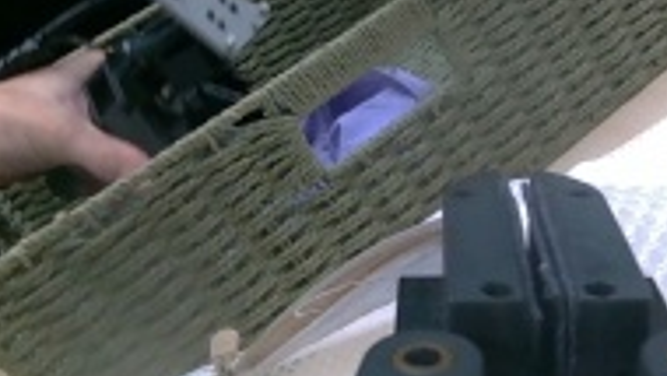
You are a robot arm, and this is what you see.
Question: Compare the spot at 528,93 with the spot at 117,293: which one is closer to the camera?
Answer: spot at 117,293

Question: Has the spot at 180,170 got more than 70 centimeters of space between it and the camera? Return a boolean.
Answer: False

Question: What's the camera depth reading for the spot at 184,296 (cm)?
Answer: 33.9

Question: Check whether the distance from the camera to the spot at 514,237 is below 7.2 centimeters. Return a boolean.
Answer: False

